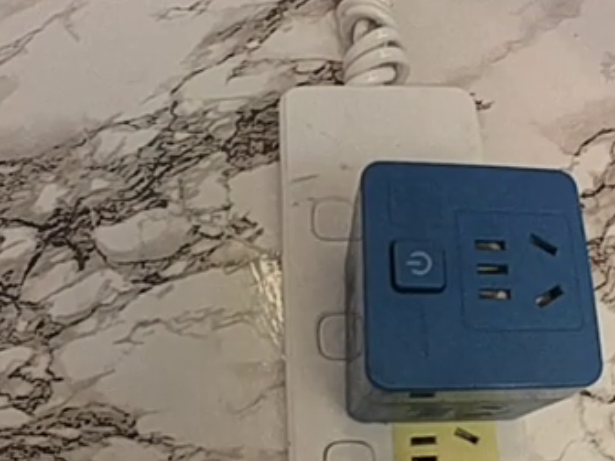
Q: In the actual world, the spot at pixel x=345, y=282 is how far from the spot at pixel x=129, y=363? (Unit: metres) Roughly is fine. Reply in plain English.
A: Taking depth into account, the spot at pixel x=345, y=282 and the spot at pixel x=129, y=363 are 0.09 metres apart.
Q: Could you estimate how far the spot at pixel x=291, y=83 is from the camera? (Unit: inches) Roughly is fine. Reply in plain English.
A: Looking through the camera, the spot at pixel x=291, y=83 is about 11 inches away.
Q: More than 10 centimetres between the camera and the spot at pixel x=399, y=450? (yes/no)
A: Yes.
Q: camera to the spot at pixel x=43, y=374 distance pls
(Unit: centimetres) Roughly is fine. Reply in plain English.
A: The range from the camera to the spot at pixel x=43, y=374 is 22 centimetres.
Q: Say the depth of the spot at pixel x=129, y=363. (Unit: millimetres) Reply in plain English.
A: The spot at pixel x=129, y=363 sits 223 millimetres from the camera.
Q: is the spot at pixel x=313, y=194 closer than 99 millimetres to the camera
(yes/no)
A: No.
